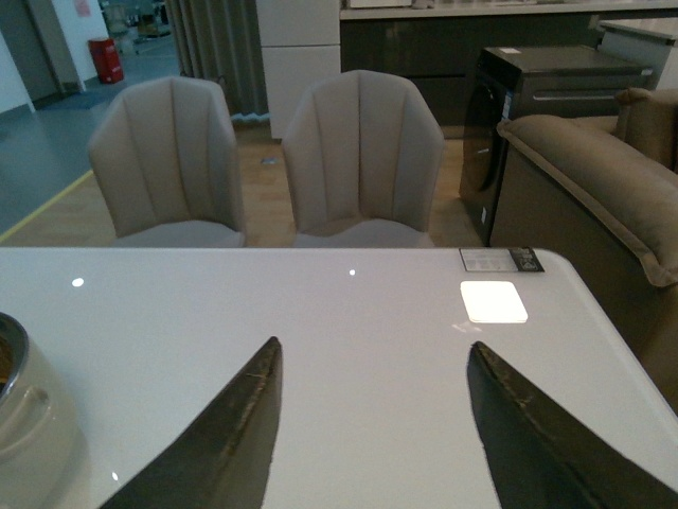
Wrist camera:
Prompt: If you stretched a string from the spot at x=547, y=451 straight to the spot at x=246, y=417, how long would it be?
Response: Approximately 2.0in.

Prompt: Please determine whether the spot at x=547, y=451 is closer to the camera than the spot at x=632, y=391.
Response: Yep.

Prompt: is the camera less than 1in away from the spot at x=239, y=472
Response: Nope.

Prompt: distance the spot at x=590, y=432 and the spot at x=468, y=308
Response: Approximately 24.6in.

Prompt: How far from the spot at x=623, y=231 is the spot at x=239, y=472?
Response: Approximately 47.1in.

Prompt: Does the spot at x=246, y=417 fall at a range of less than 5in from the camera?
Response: Yep.

